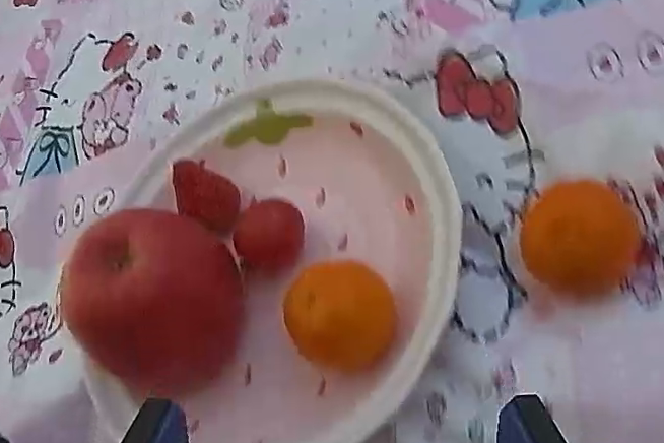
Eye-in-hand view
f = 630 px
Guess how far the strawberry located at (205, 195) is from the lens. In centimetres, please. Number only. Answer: 29.6
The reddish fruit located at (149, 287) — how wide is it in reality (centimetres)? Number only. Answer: 8.5
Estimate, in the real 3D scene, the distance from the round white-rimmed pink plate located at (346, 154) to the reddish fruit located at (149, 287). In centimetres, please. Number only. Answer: 11.2
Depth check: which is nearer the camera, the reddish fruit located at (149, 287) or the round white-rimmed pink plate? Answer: reddish fruit
